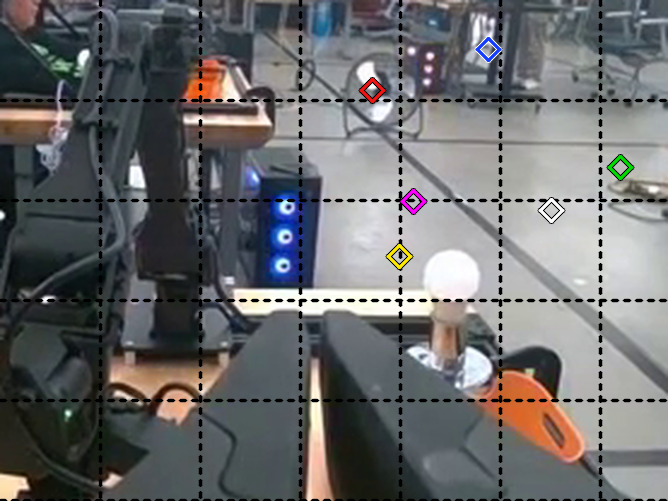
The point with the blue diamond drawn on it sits 585 centimetres from the camera.
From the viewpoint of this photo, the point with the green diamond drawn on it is 550 centimetres away.
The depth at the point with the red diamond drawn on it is 571 centimetres.
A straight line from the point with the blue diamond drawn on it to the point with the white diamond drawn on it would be 175 centimetres long.
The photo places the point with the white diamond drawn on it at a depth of 463 centimetres.
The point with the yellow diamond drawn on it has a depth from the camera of 376 centimetres.
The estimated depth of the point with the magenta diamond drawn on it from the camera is 463 centimetres.
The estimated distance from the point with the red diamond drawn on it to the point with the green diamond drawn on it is 174 centimetres.
